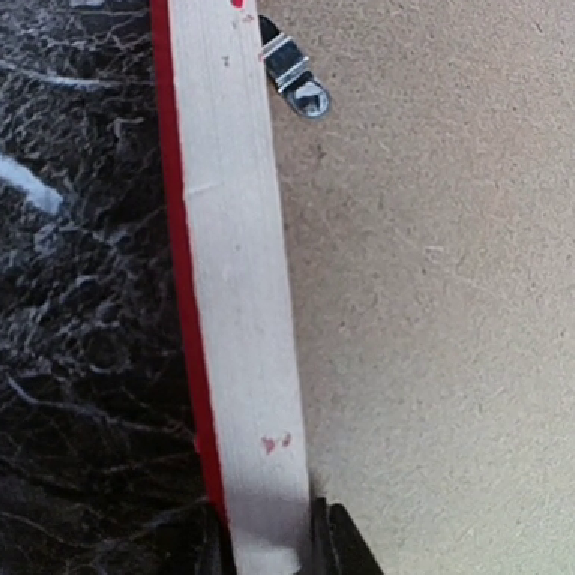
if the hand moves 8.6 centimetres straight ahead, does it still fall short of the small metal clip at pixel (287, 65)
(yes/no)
No.

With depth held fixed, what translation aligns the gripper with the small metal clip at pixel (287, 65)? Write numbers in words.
Right by zero centimetres and up by eight centimetres.

